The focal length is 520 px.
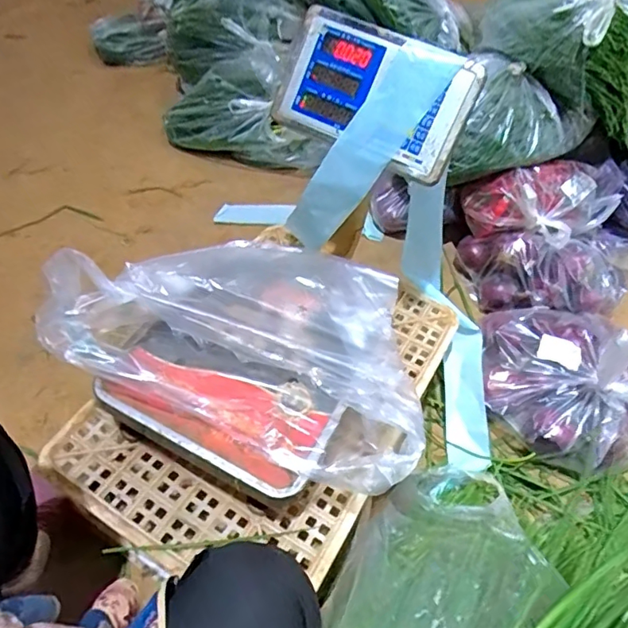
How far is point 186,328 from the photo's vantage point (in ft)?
2.064

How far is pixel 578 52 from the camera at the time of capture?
3.120 feet

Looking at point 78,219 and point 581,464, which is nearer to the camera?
point 581,464

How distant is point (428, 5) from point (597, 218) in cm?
59.8

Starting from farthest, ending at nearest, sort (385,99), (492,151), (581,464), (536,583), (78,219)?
(78,219) > (492,151) > (581,464) > (385,99) > (536,583)

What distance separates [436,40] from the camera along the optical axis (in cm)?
116.8

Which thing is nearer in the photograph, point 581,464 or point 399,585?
point 399,585

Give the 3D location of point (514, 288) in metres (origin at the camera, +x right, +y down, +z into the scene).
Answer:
(0.415, -0.053, 1.071)

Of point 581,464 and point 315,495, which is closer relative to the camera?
point 315,495

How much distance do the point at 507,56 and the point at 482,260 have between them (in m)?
0.416

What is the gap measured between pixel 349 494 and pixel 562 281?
0.655m

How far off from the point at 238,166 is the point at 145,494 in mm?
866

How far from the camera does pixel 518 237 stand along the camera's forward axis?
3.477 ft

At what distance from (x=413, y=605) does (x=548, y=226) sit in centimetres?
80.8

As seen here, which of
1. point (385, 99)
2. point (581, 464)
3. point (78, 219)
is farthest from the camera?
point (78, 219)

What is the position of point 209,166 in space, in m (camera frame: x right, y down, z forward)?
(-0.266, -0.376, 1.319)

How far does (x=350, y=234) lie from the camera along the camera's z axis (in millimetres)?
821

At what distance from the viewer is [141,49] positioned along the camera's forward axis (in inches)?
62.95

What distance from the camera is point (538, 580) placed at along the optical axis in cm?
53.2

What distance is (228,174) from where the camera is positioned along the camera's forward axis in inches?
50.44

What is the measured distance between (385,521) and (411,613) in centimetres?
15.0

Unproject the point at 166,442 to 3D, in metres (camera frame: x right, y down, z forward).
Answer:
(-0.178, 0.155, 0.624)

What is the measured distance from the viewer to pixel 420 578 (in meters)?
0.586
